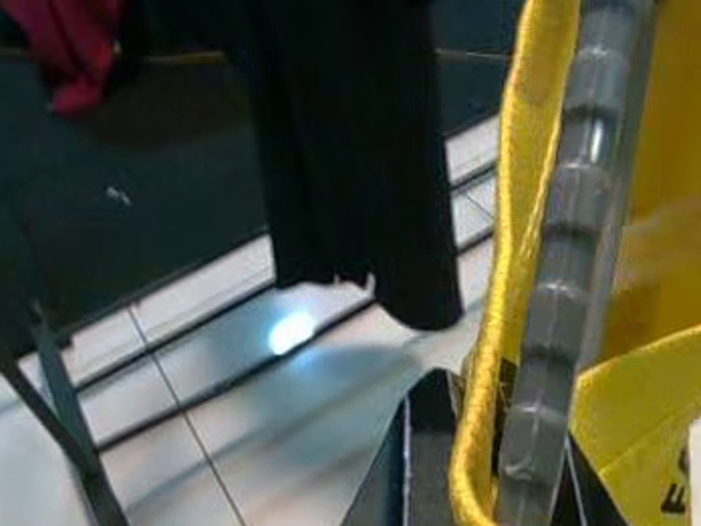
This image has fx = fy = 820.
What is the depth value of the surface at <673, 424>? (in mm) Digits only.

113

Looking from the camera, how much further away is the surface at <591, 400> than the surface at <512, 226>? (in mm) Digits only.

25

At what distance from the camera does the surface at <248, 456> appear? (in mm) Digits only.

1090

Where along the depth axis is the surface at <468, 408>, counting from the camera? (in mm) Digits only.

73

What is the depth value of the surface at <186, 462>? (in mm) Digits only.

1107

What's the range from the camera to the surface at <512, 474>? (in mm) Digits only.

64

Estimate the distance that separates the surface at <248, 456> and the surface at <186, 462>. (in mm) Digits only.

87

